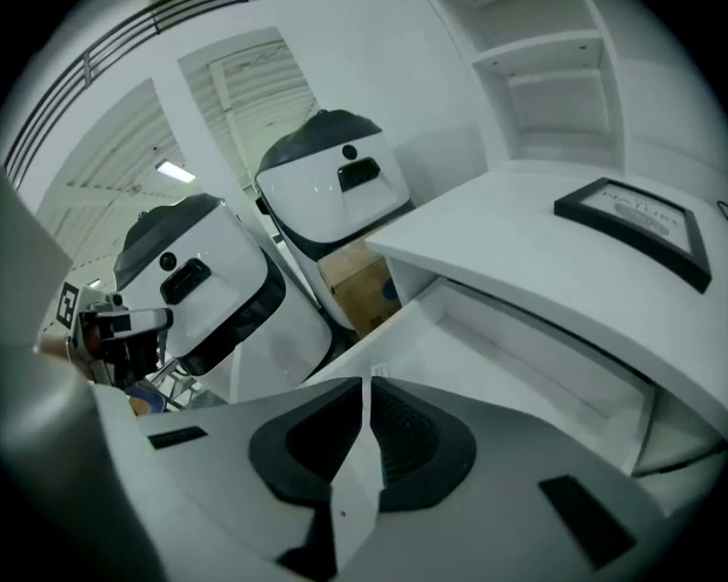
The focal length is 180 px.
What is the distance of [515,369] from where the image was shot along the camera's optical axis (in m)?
0.19

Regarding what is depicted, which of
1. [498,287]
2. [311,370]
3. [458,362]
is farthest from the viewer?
[311,370]

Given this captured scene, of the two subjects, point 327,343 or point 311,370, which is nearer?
point 311,370

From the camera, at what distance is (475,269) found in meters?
0.11

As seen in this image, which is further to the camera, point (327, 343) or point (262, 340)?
point (327, 343)

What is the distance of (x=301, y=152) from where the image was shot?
0.44m

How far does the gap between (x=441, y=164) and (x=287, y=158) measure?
0.60 m

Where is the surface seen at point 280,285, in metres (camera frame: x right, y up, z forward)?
(-0.313, 0.022, 0.631)

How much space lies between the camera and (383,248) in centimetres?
20.1

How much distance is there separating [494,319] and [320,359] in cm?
71.5

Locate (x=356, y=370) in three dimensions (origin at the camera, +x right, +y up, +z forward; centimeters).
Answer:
(-1.1, -12.3, 25.9)

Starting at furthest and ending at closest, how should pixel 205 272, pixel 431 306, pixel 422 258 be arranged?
pixel 205 272
pixel 431 306
pixel 422 258

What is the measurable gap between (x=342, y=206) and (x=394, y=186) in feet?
0.76

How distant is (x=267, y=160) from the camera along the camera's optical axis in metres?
0.48

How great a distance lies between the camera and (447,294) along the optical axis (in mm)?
277

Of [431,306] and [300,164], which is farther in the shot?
[300,164]

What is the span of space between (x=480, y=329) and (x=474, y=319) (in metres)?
0.02

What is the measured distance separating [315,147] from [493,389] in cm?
70.3

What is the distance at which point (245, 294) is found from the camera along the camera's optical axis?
0.52 m

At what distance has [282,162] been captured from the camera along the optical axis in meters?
0.45

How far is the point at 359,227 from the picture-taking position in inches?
23.17

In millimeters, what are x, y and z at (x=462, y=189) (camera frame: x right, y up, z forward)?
(169, 173, 258)

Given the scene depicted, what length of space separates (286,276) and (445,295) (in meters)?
0.61
